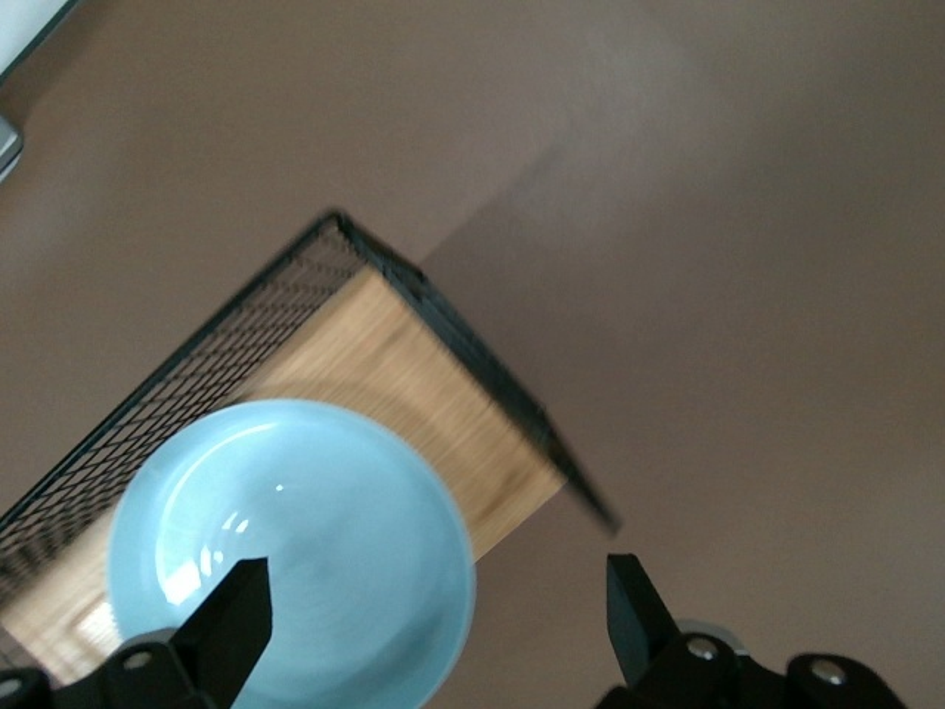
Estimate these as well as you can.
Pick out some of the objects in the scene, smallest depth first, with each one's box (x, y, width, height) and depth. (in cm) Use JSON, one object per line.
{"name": "black wire mesh basket", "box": [0, 211, 614, 395], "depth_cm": 26.4}
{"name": "wooden board", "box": [0, 267, 563, 415], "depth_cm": 28.9}
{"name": "light blue plate", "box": [108, 400, 367, 309], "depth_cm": 29.1}

